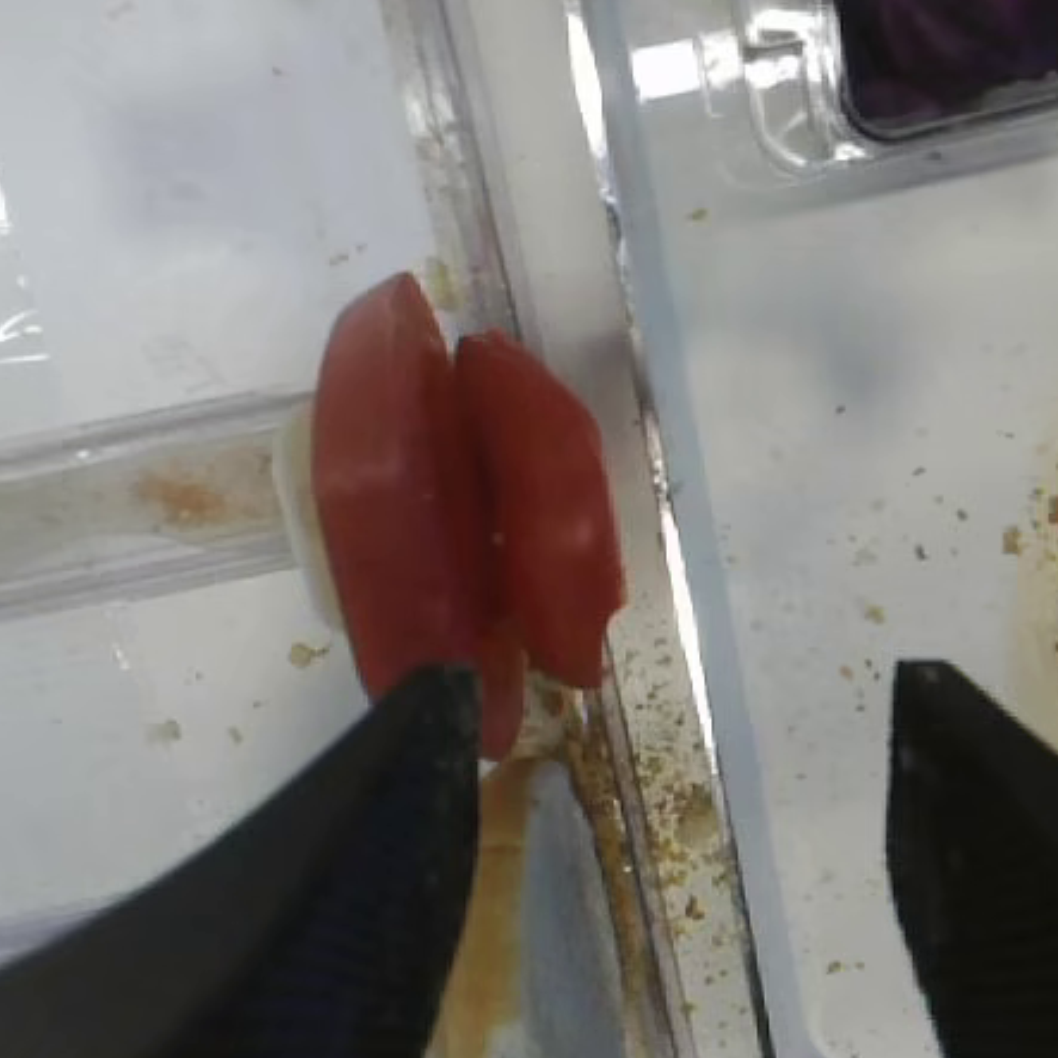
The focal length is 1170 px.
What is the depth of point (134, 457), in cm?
24.1
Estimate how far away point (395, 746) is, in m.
0.097
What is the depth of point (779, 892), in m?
0.266
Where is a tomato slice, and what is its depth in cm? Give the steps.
Pixel: (533, 431)
Endpoints: (514, 342), (589, 687)
Span in pixels = sqrt((589 - 514)^2 + (687 - 342)^2) = 353 px
Actual span ≈ 5.6 cm
Depth = focal length * actual span / span in pixels = 1170 * 5.6 / 353 = 18.6 cm
